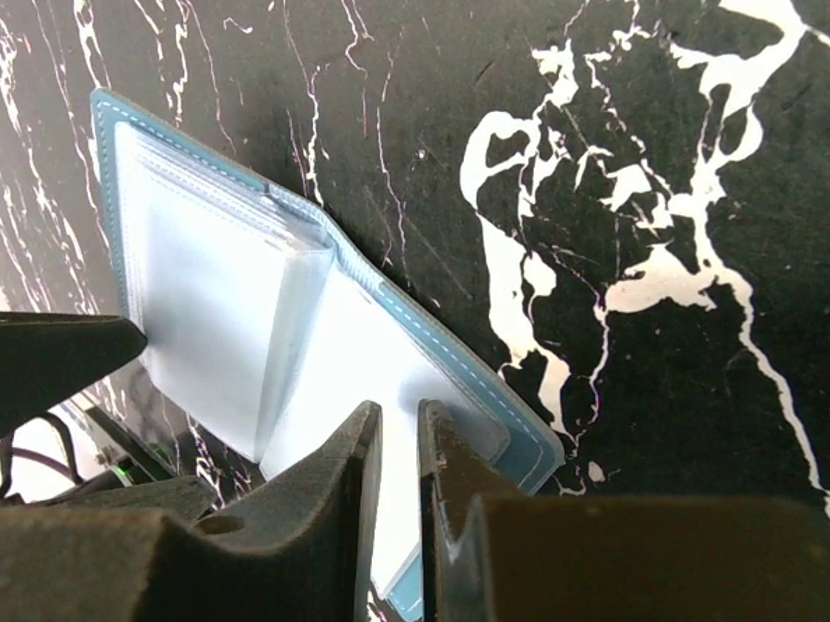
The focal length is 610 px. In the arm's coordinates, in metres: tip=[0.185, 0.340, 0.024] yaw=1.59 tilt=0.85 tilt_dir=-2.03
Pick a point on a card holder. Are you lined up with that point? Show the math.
Card holder: pixel (285, 331)
Going straight down, the gripper lands at: (429, 394)
Offset right in the picture ≈ -0.044 m
Offset up in the picture ≈ 0.007 m
Picture right, in the arm's axes = (cos(yaw), sin(yaw)) = (cos(1.59), sin(1.59)) = (-0.019, 1.000)
Picture up, in the arm's axes = (-sin(yaw), cos(yaw)) = (-1.000, -0.019)
Move = offset right * picture right + offset up * picture up = -0.044 * (-0.019, 1.000) + 0.007 * (-1.000, -0.019) = (-0.006, -0.044) m
Target = tip + move = (0.185, 0.340) + (-0.006, -0.044) = (0.179, 0.296) m
Length of the move = sqrt((-0.006)^2 + (-0.044)^2) = 0.044 m
Lined up (within 0.02 m)? 0.044 >= 0.02, so no
